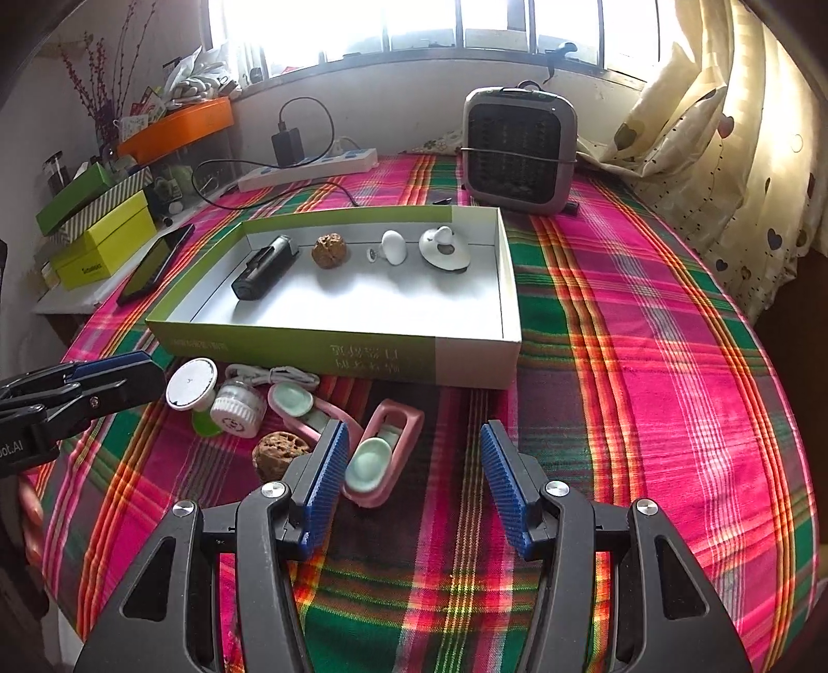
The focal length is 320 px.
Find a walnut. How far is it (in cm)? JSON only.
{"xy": [329, 253], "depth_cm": 22.8}
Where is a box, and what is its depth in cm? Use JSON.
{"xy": [412, 321], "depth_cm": 19.5}
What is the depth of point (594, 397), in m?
0.148
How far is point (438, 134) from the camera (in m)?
0.508
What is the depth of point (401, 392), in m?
0.162
